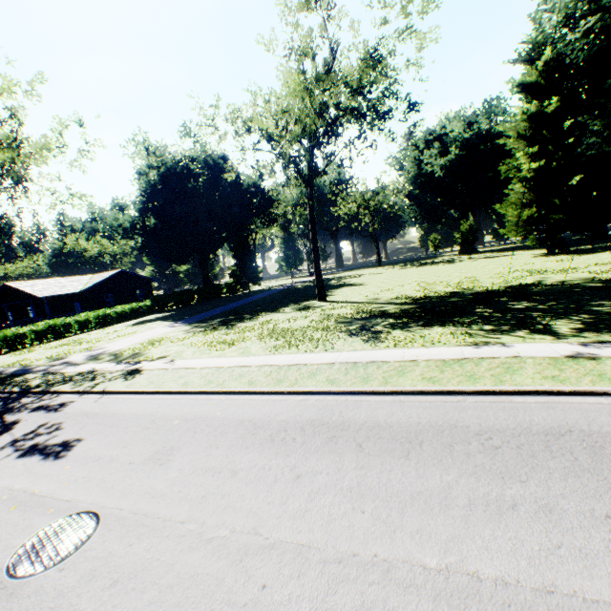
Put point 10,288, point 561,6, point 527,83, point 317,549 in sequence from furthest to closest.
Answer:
1. point 10,288
2. point 527,83
3. point 561,6
4. point 317,549

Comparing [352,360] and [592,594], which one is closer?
[592,594]

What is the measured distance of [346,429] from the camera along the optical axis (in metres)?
6.54

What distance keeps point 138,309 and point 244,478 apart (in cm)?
3965

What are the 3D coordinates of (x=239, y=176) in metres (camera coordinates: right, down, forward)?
(-10.09, -19.66, 46.44)

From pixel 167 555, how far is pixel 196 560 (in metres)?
0.47

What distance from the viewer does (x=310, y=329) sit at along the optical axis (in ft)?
53.6

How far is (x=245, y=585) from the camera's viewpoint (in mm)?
3604

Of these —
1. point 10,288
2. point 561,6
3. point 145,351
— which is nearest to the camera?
point 145,351

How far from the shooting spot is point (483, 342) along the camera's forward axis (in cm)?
1042

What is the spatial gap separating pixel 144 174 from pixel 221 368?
36.6 m

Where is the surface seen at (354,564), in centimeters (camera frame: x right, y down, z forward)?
(59, 309, 364)

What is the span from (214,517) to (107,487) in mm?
2670

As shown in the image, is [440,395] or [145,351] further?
[145,351]

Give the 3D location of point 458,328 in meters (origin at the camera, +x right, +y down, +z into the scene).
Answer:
(6.22, 0.95, 12.41)

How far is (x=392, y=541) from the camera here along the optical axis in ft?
12.6

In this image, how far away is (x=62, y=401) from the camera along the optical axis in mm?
11344

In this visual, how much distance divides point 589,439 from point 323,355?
7564 mm

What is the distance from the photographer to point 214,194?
44438 mm

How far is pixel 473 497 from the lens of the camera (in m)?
4.31

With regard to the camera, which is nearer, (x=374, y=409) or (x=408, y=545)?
(x=408, y=545)

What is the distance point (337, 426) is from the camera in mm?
6703

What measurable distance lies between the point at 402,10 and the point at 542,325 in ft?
74.3
